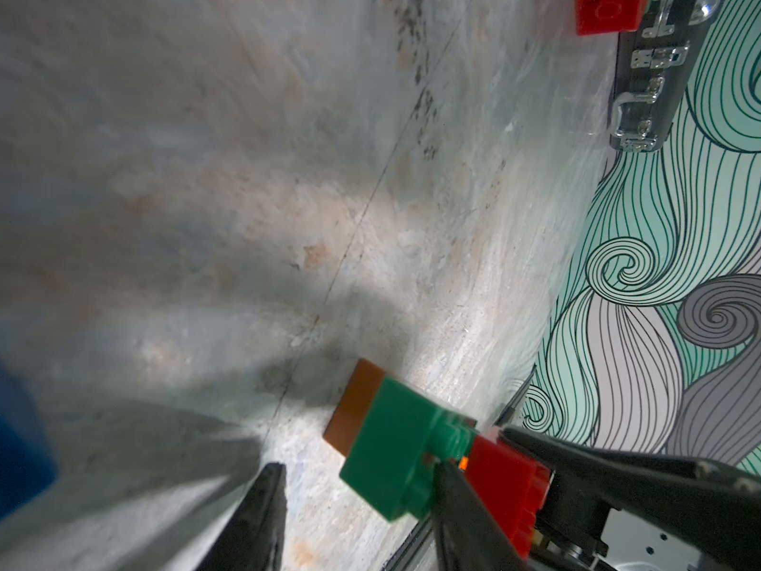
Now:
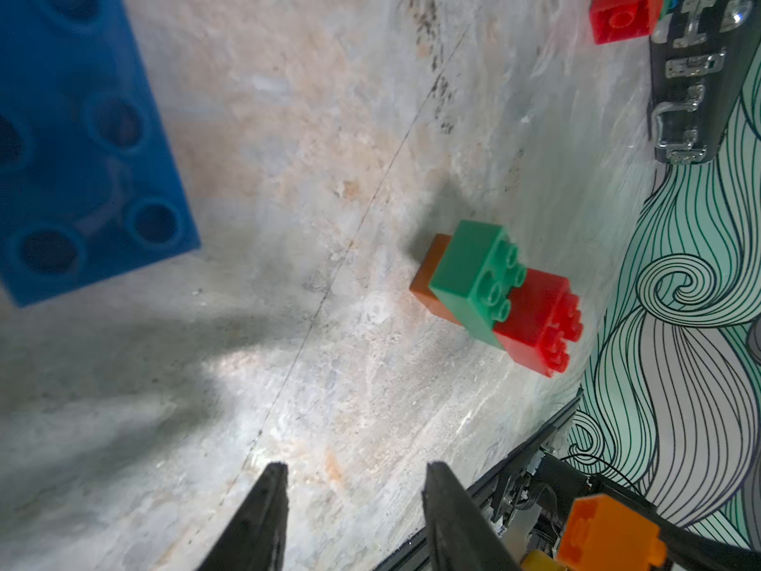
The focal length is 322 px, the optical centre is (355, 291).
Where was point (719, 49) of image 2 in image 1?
[684, 42]
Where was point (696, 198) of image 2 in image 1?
[641, 184]
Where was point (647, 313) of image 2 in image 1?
[594, 294]
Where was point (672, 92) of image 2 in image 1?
[634, 83]
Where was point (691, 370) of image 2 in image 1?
[629, 344]
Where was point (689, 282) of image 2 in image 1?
[631, 264]
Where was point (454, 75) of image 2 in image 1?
[441, 86]
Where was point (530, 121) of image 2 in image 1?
[513, 129]
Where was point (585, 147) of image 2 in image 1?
[558, 146]
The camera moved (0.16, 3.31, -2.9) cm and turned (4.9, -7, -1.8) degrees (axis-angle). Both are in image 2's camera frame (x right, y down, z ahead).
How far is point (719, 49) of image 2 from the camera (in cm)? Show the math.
Match in image 1: (684, 42)
Lens distortion: small, but non-square pixels can throw off triangulation
Depth by eye ~ 29.8 cm
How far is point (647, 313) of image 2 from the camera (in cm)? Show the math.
Match in image 1: (594, 294)
Lens distortion: small
With the camera's turn undone = (594, 294) rotated by (-4.9, 7, 1.8) degrees = (662, 333)
Disparity in y = 333 - 313 = 20 px
Pixels from centre = 333 - 291 = 42 px
Depth = (focal length * move down - pixels from centre * move ahead) / disparity = (322 * 3.31 - 42 * (-2.9)) / 20 = (1065.82 - (-121.8)) / 20 = 1187.62 / 20 = 59.4 cm
